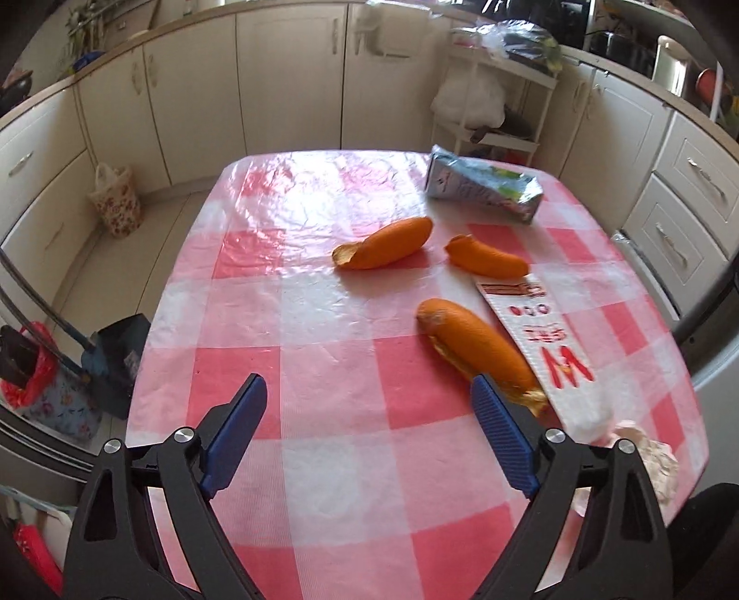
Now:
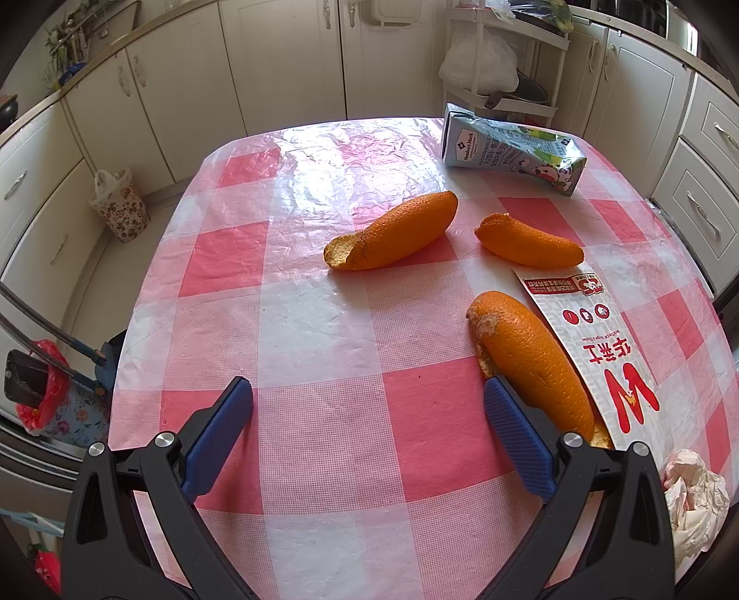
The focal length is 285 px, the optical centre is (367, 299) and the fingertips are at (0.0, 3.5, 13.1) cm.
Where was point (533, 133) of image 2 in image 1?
[502, 172]
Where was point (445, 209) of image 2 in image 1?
[422, 231]
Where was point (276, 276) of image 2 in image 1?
[294, 269]
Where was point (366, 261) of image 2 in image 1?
[363, 263]
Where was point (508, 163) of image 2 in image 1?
[478, 196]
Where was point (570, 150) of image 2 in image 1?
[531, 187]
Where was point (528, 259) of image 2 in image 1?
[484, 269]
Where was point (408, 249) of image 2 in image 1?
[394, 257]
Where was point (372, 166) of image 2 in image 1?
[368, 192]
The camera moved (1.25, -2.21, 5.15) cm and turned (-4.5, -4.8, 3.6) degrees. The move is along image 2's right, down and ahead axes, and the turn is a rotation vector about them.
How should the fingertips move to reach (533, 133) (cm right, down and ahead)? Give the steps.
Match in image 1: (502, 172)
Lens distortion: too large to triangulate
Depth by eye: about 18.8 cm
Right of the camera: about 14.7 cm
Down from the camera: about -14.7 cm
Offset = (right, down, depth) - fingertips = (14.7, -14.7, 18.8) - (0.0, 3.5, 13.1) = (14.7, -18.2, 5.7) cm
If I closed now, would that point be between the fingertips? no
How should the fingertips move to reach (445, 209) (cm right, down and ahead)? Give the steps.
Match in image 1: (422, 231)
Lens distortion: small
Without the rotation = (422, 231) rotated by (4.5, 4.8, -3.6) degrees = (443, 201)
Disparity in y = 201 - 209 = -8 px, too small to triangulate
Depth by eye: about 14.9 cm
Right of the camera: about 4.3 cm
Down from the camera: about -5.0 cm
Offset = (right, down, depth) - fingertips = (4.3, -5.0, 14.9) - (0.0, 3.5, 13.1) = (4.3, -8.5, 1.8) cm
If I closed now, would that point be between the fingertips? no
